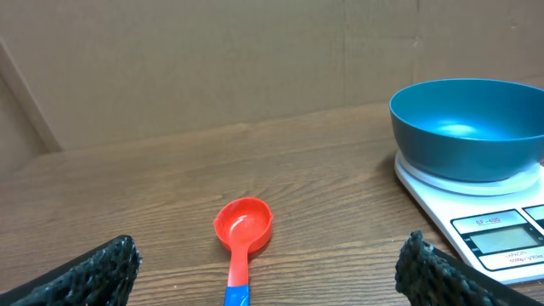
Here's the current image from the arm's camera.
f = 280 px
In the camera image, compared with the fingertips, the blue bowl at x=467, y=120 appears higher.
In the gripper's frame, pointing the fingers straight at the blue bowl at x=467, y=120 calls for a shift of 263 millimeters right and 50 millimeters down.
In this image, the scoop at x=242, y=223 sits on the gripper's left.
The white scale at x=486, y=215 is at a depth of 270 millimeters.
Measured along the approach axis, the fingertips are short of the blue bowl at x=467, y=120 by 282 millimeters.
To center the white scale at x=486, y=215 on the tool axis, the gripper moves 212 millimeters right and 102 millimeters down.
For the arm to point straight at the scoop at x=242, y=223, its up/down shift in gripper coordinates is 147 millimeters down.
